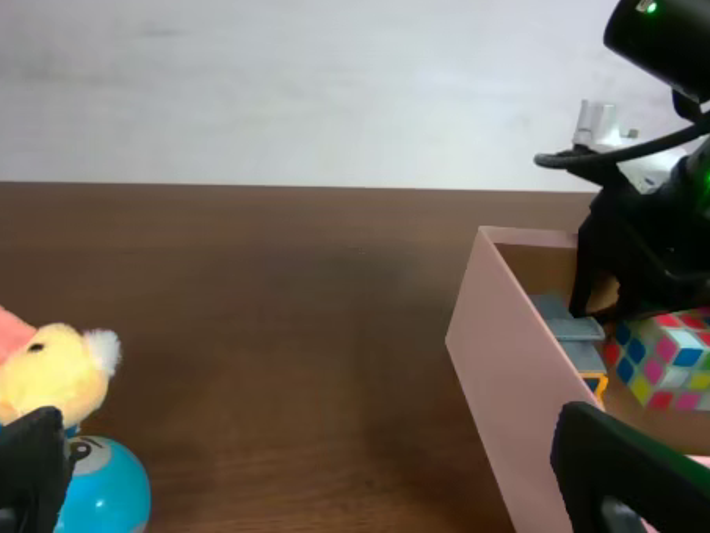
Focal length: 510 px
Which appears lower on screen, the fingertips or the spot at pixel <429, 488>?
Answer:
The spot at pixel <429, 488> is lower in the photo.
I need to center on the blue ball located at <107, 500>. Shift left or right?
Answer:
My answer: left.
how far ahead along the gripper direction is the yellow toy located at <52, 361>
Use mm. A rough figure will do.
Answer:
Roughly 120 mm ahead of the tips.
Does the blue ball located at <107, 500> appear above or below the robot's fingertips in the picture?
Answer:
In the picture, the blue ball located at <107, 500> is below the robot's fingertips.
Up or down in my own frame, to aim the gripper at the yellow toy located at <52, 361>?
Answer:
It's down.
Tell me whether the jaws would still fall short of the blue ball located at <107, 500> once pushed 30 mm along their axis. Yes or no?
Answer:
Yes.
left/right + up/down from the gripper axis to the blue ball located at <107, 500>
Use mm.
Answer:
Shift 85 mm to the left and 111 mm down.
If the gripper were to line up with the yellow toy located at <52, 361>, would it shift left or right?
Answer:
My answer: left.
